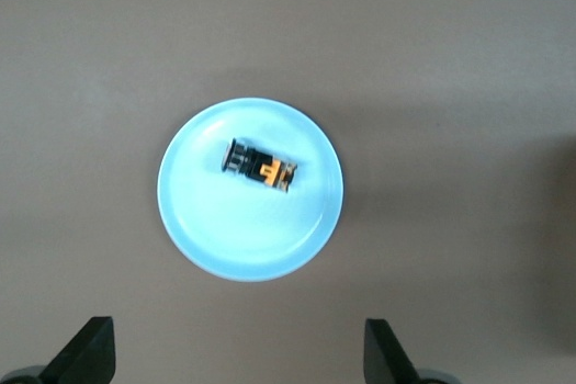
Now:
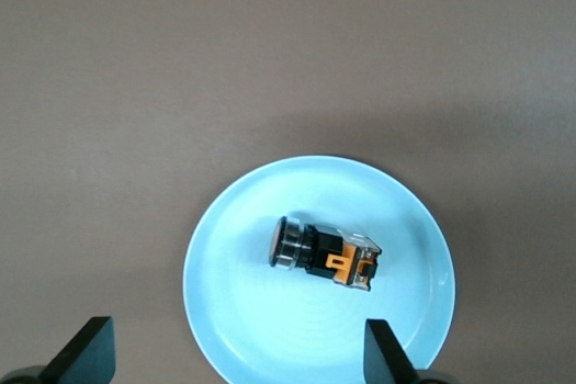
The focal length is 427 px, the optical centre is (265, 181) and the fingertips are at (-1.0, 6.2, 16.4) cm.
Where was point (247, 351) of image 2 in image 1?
[201, 236]
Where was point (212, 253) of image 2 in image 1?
[180, 162]
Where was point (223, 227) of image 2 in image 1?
[189, 144]
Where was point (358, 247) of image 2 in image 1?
[282, 162]
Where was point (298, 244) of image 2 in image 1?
[242, 157]
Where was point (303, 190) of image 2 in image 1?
[249, 122]
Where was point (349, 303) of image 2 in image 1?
[274, 202]
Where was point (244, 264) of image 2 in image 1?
[203, 170]
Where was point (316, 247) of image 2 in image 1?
[254, 161]
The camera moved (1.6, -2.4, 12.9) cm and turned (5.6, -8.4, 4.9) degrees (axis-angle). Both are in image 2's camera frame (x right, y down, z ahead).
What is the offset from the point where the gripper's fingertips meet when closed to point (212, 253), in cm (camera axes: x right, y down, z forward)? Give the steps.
In image 1: (180, 162)
Lens distortion: small
Corrected for the turn = (180, 162) rotated by (-5.6, 8.4, -4.9) degrees = (244, 208)
Parallax in y = 208 - 253 = -45 px
Pixels from centre = 208 - 181 = 27 px
Depth = (focal length · move down - pixels from centre · move ahead) / parallax = (427 · (-2.4) - 27 · 12.9) / (-45) = (-1024.8 - 348.3) / (-45) = -1373.1 / (-45) = 30.5 cm
Right of the camera = (x - centre x) · depth / focal length = (212 - 265) · 30.5 / 427 = -3.8 cm
Down from the camera = (y - centre y) · depth / focal length = (253 - 181) · 30.5 / 427 = 5.1 cm
From the fingertips = (right, down, depth) - fingertips = (-3.8, 5.1, 30.5) - (-1.0, 6.2, 16.4) = (-2.8, -1.1, 14.1) cm
Between the fingers? no
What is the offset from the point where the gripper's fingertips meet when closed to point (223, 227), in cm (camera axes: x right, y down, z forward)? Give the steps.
In image 1: (189, 144)
Lens distortion: small
Corrected for the turn = (189, 144) rotated by (-5.6, 8.4, -4.9) degrees = (251, 190)
Parallax in y = 190 - 227 = -37 px
Pixels from centre = 190 - 181 = 9 px
Depth = (focal length · move down - pixels from centre · move ahead) / parallax = (427 · (-2.4) - 9 · 12.9) / (-37) = (-1024.8 - 116.1) / (-37) = -1140.9 / (-37) = 30.8 cm
Right of the camera = (x - centre x) · depth / focal length = (223 - 265) · 30.8 / 427 = -3.0 cm
Down from the camera = (y - centre y) · depth / focal length = (227 - 181) · 30.8 / 427 = 3.3 cm
From the fingertips = (right, down, depth) - fingertips = (-3.0, 3.3, 30.8) - (-1.0, 6.2, 16.4) = (-2.0, -2.9, 14.4) cm
Between the fingers? no
